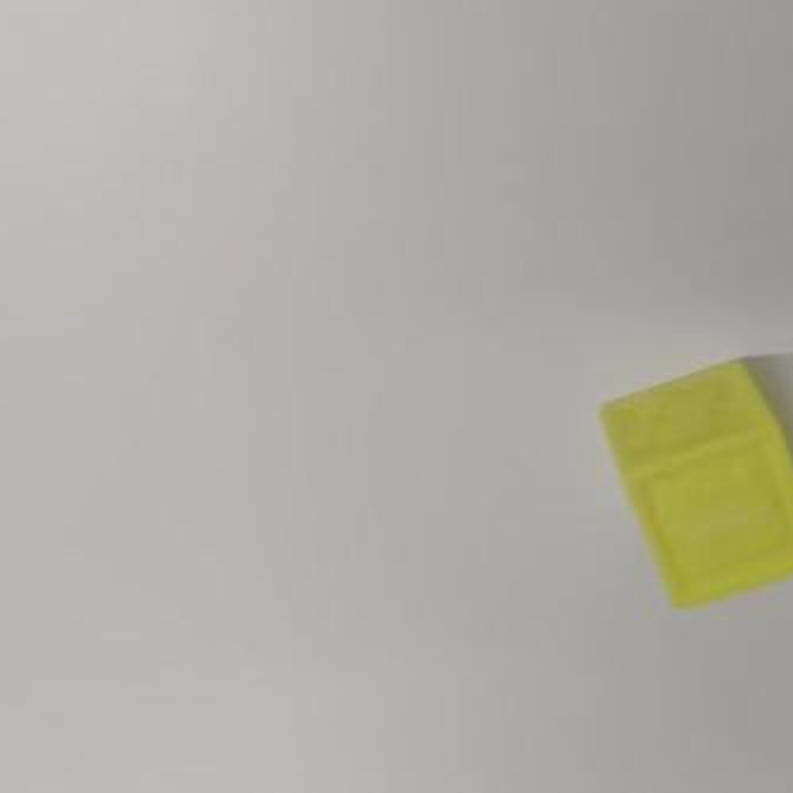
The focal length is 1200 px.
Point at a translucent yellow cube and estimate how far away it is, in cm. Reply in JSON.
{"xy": [696, 442], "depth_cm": 39.9}
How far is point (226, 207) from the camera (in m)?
0.431
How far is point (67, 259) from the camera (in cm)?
43.9
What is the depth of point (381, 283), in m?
0.437
